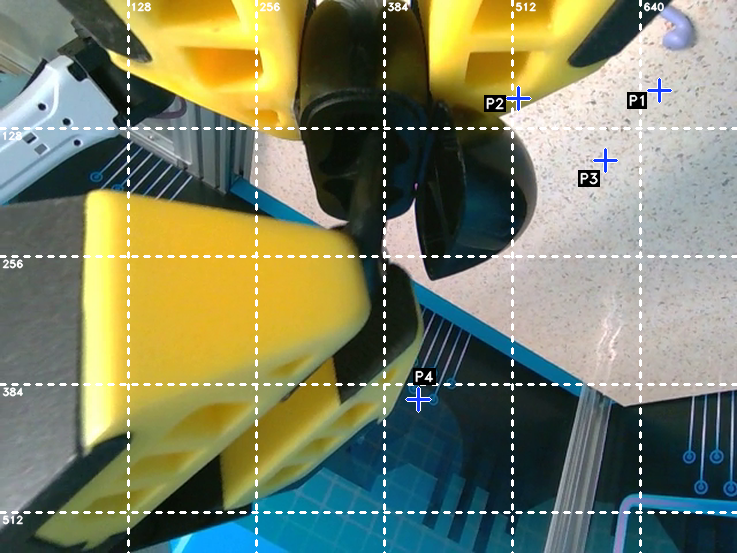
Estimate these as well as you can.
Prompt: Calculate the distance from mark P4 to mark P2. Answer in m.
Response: 0.680 m

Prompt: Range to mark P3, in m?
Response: 0.395 m

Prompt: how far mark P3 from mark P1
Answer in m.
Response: 0.074 m

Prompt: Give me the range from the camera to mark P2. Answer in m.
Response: 0.068 m

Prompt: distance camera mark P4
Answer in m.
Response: 0.709 m

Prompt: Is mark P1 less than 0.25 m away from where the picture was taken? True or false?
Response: False

